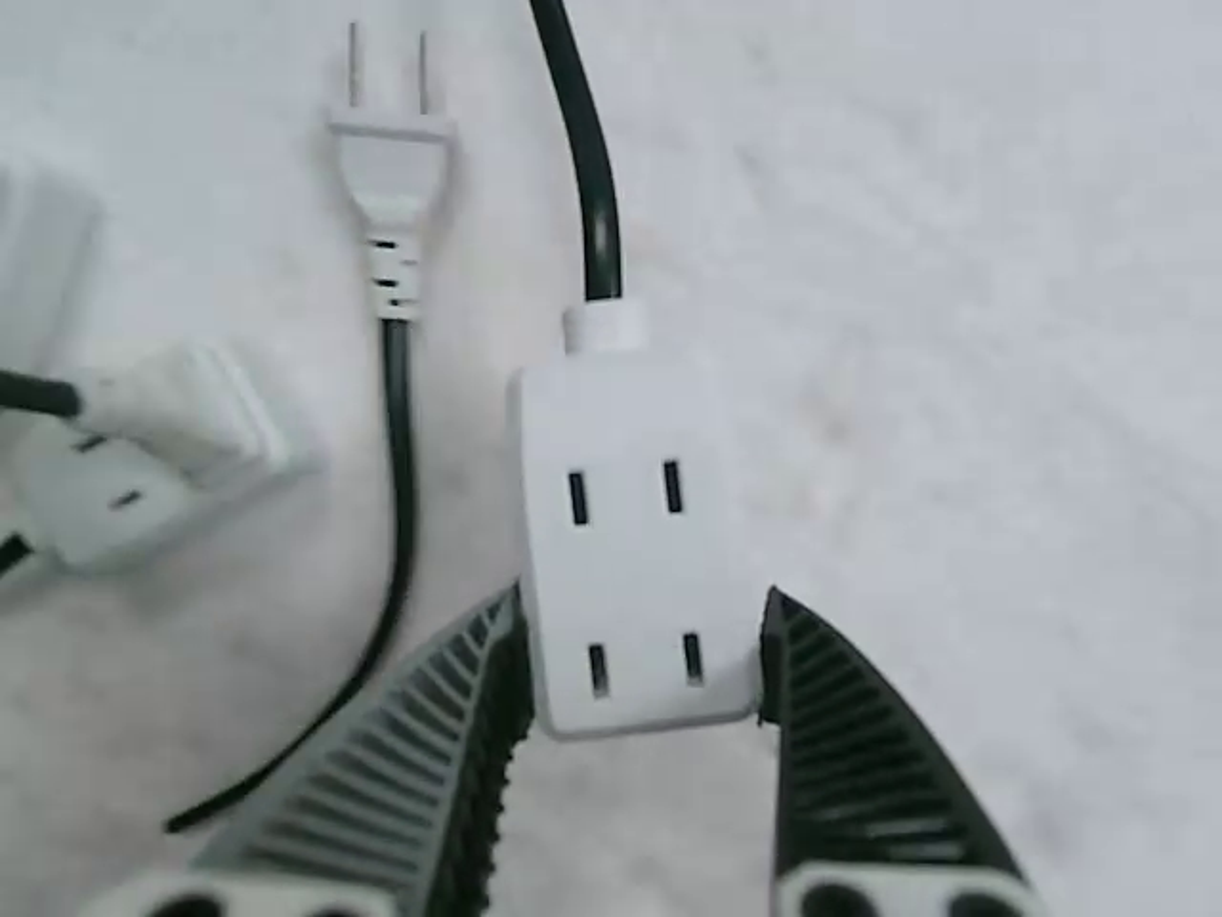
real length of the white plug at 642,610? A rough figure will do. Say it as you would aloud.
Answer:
Six centimetres
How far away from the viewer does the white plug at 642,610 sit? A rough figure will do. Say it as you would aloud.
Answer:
Eleven centimetres
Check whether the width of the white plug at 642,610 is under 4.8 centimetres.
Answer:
Yep
